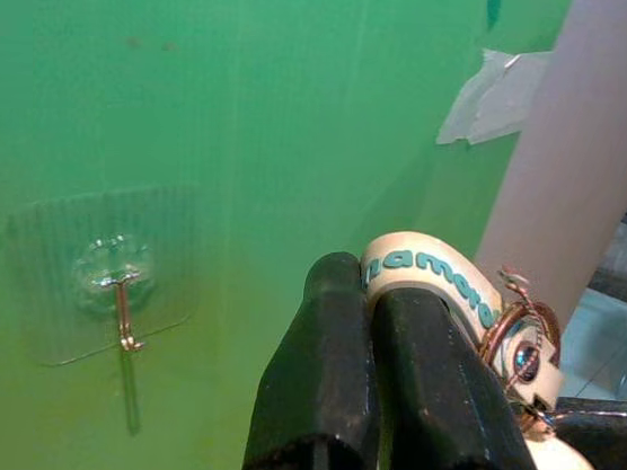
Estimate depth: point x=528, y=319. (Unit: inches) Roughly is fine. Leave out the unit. 3
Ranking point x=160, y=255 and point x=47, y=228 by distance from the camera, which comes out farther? point x=160, y=255
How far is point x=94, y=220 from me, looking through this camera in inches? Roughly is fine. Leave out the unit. 5
